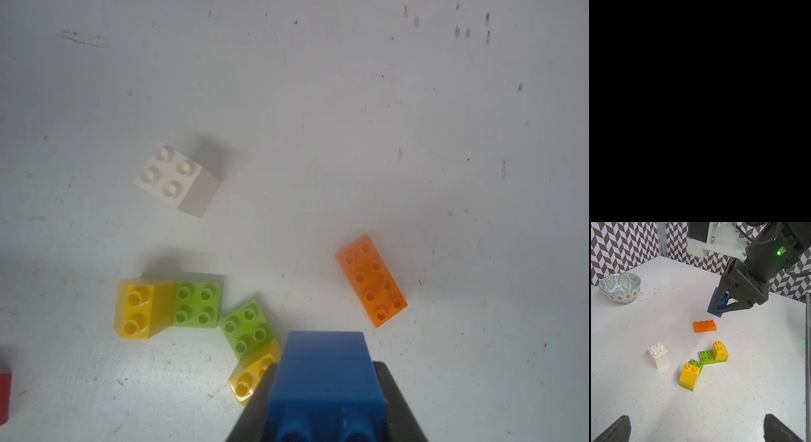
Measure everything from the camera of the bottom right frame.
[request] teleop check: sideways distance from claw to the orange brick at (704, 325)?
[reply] 1.9 in to the right
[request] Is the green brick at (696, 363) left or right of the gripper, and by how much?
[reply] 0.7 in to the right
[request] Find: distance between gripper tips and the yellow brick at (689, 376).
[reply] around 6.7 in
